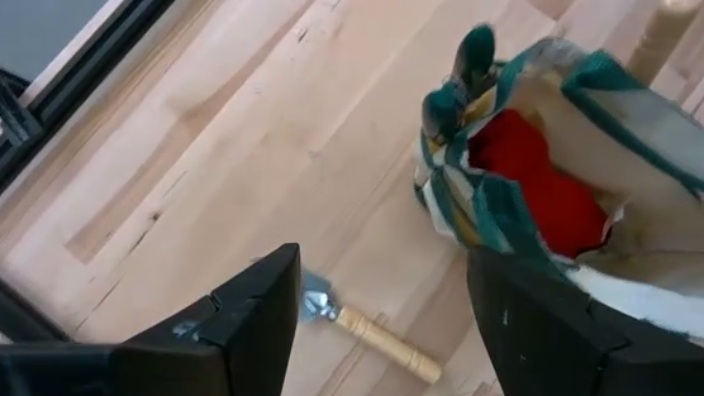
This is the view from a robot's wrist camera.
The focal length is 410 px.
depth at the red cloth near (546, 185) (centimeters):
31
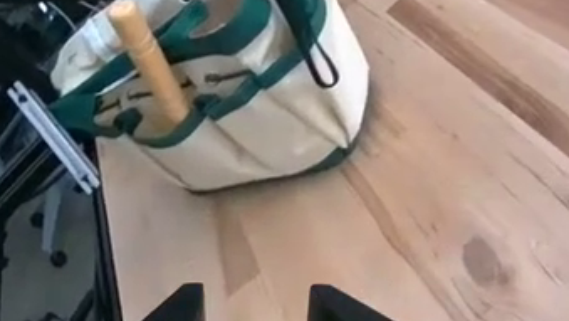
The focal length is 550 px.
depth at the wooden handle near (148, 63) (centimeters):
31
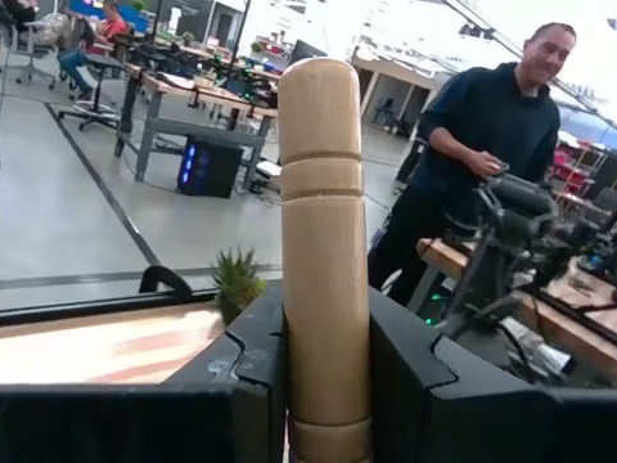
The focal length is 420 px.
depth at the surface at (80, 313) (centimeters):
62
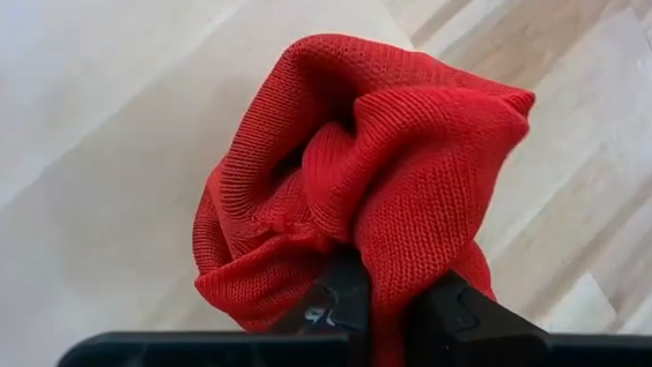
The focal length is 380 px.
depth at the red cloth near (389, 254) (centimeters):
7
